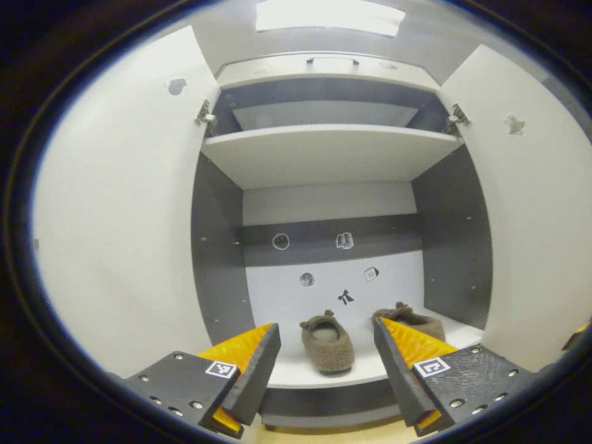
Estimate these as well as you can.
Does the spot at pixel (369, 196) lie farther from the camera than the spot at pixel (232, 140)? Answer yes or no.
yes
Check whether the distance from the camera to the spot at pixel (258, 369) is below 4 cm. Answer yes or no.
no
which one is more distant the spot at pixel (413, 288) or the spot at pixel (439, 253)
the spot at pixel (413, 288)
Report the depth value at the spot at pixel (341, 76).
around 31.8 cm
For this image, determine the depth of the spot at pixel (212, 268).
around 33.6 cm
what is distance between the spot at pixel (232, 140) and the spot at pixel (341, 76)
around 29.3 cm
